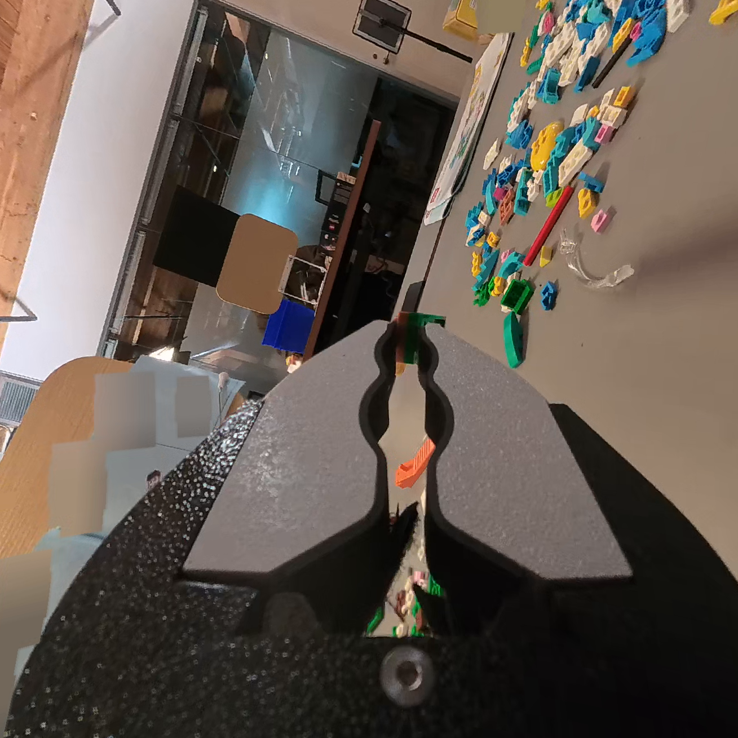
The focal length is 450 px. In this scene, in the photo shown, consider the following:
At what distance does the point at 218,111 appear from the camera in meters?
3.791

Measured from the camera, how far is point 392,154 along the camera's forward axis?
3980mm

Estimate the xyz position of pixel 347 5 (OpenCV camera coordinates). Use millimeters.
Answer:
(-157, -3026, 3733)

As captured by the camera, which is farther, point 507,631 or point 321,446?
point 321,446

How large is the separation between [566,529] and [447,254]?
431 mm

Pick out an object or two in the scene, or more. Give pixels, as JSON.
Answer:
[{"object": "green-and-brown assembly", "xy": [415, 328]}]

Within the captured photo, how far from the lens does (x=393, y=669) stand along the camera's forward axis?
0.052 meters

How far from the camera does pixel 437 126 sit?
13.146 feet

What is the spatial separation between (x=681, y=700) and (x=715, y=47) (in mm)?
210

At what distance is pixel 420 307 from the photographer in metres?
0.527

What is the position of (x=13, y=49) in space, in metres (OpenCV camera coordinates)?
(-2.513, -2.298, 3.419)

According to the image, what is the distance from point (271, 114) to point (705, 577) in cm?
439.9

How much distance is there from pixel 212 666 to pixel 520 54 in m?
0.524

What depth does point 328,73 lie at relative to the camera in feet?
12.484

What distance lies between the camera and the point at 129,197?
3723mm

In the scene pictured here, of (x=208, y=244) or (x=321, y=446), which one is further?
(x=208, y=244)

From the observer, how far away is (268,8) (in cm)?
367.0
